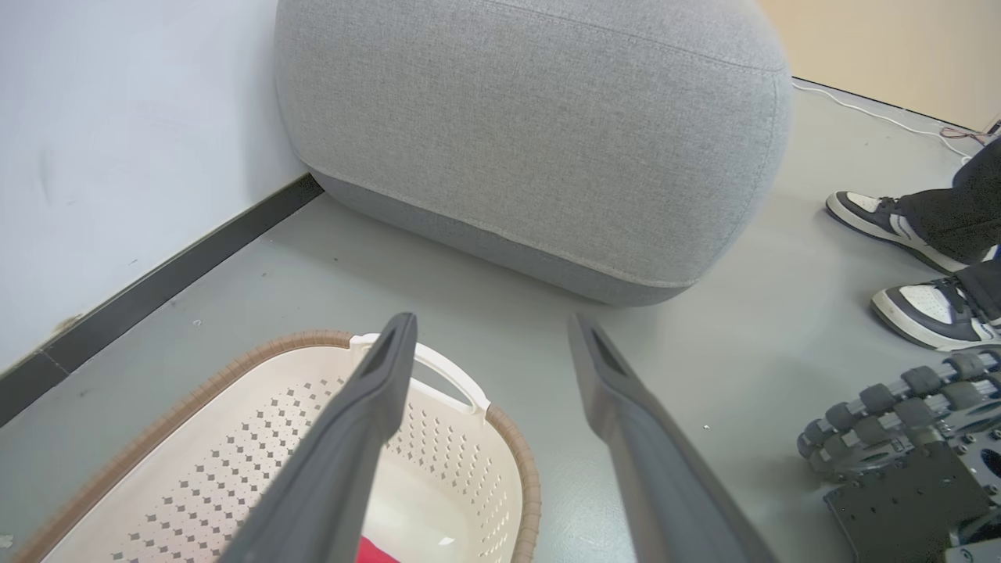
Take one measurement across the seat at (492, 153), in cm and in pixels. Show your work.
Actual size: about 54.0 cm
Edge pixels: (295, 153), (783, 153)
Size in the image = 783 - 295 = 488 px
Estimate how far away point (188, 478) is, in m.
0.24
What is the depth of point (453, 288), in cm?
52.8
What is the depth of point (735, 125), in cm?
30.0
